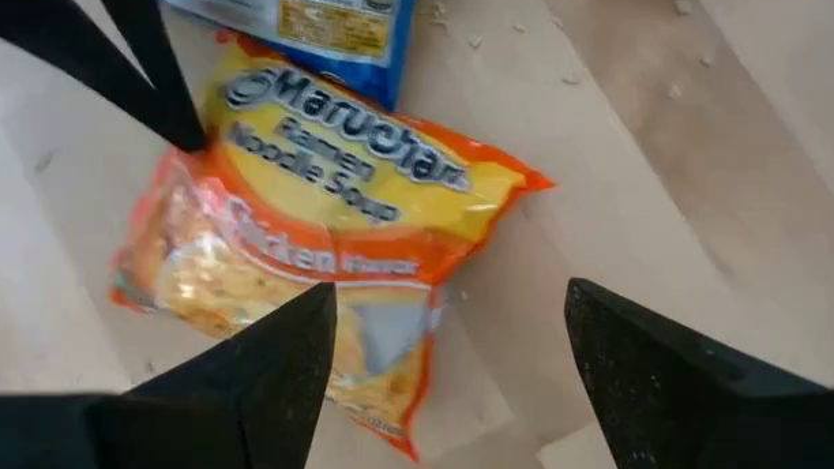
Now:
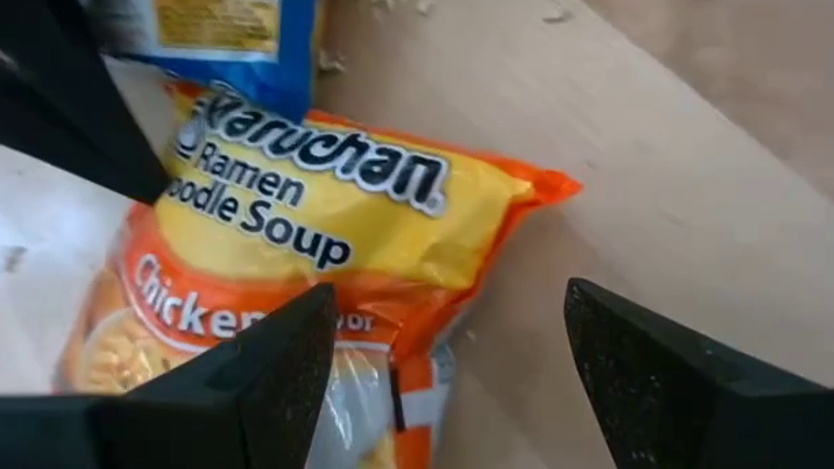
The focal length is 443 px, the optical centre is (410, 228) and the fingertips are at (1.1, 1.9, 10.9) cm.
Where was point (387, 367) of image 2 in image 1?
[426, 300]
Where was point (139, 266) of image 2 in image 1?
[227, 205]
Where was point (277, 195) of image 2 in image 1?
[354, 171]
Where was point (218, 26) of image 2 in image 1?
[337, 32]
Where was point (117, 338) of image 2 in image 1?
[211, 262]
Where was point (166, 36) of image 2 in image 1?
[286, 29]
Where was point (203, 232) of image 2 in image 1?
[291, 188]
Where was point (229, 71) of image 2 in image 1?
[340, 67]
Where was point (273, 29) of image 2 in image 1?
[384, 41]
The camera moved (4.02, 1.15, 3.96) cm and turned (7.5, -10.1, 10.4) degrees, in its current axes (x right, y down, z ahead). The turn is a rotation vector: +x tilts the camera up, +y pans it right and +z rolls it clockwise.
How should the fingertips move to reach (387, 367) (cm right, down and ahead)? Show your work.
Same point in image 1: (426, 300)
Lens distortion: small
With the camera's turn undone = (426, 300) rotated by (-7.5, 10.1, -10.4) degrees = (526, 352)
Shift in x = 526 - 387 = 139 px
Pixels from centre = 526 - 410 = 116 px
Depth = (focal length * move right - pixels from centre * move ahead) / shift = (443 * 4.02 - 116 * 3.96) / 139 = (1780.86 - 459.36) / 139 = 1321.5 / 139 = 9.5 cm
Right of the camera = (x - centre x) * depth / focal length = (387 - 410) * 9.5 / 443 = -0.5 cm
Down from the camera = (y - centre y) * depth / focal length = (367 - 228) * 9.5 / 443 = 3.0 cm
From the fingertips = (right, down, depth) - fingertips = (-0.5, 3.0, 9.5) - (1.1, 1.9, 10.9) = (-1.6, 1.1, -1.4) cm
Between the fingers? yes
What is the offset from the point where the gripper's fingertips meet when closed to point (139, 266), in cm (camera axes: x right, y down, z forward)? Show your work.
Same point in image 1: (227, 205)
Lens distortion: small
With the camera's turn undone = (227, 205) rotated by (-7.5, 10.1, -10.4) degrees = (316, 288)
Shift in x = 316 - 139 = 177 px
Pixels from centre = 316 - 410 = -94 px
Depth = (focal length * move right - pixels from centre * move ahead) / shift = (443 * 4.02 - (-94) * 3.96) / 177 = (1780.86 - (-372.24)) / 177 = 2153.1 / 177 = 12.2 cm
Right of the camera = (x - centre x) * depth / focal length = (139 - 410) * 12.2 / 443 = -7.5 cm
Down from the camera = (y - centre y) * depth / focal length = (266 - 228) * 12.2 / 443 = 1.0 cm
From the fingertips = (right, down, depth) - fingertips = (-7.5, 1.0, 12.2) - (1.1, 1.9, 10.9) = (-8.6, -0.9, 1.3) cm
Between the fingers? no
